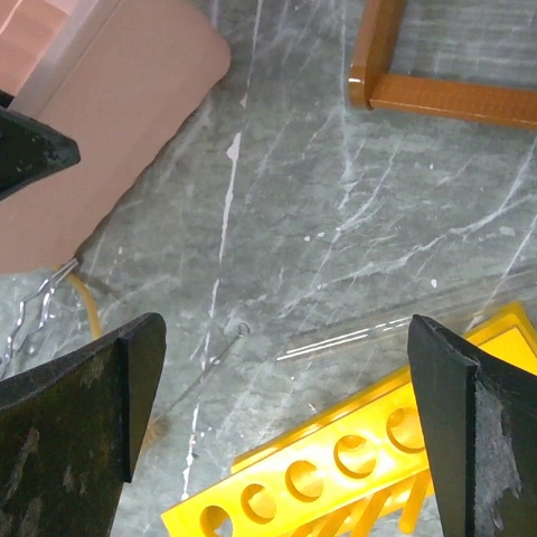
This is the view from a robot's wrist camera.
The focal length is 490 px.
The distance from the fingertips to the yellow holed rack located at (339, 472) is 5.0 inches.
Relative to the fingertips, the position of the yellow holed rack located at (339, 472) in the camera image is lower.
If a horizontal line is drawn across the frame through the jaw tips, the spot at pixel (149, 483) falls below it.
